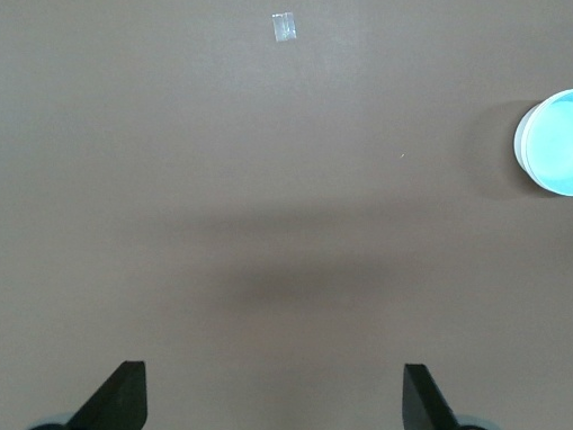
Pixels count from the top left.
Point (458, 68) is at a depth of 0.508 meters.
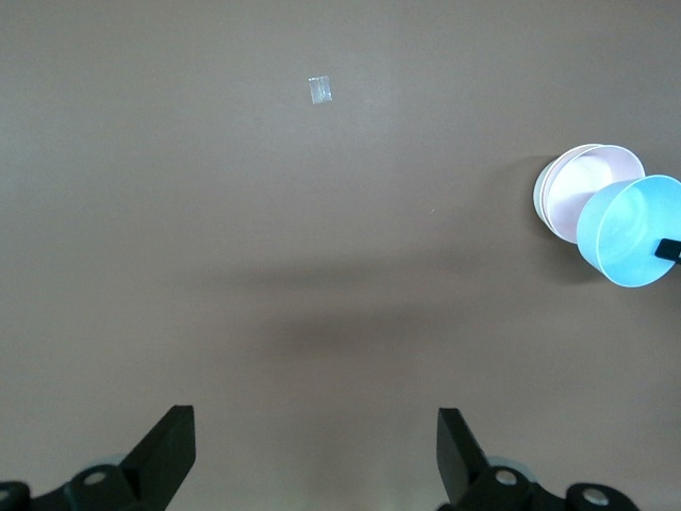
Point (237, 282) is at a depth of 0.564 meters.
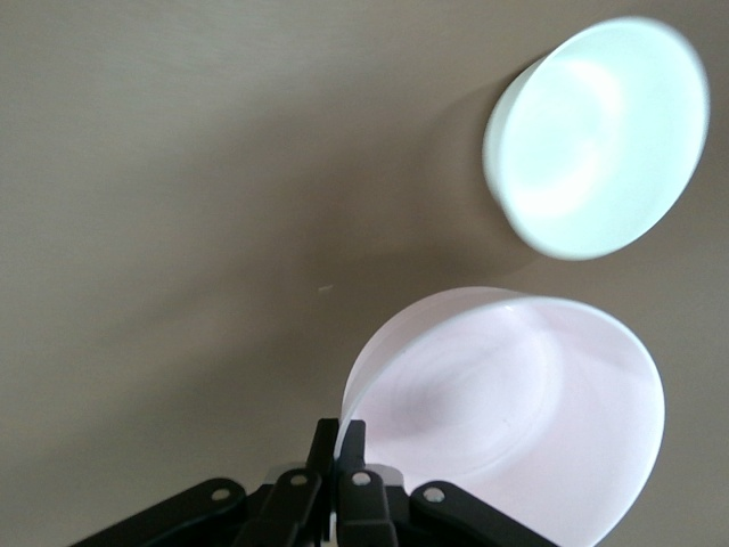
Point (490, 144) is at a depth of 0.263 meters.
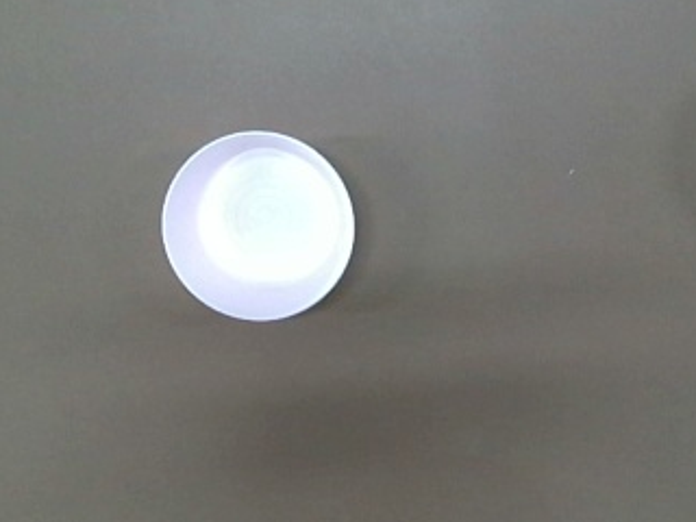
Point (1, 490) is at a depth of 0.619 meters.
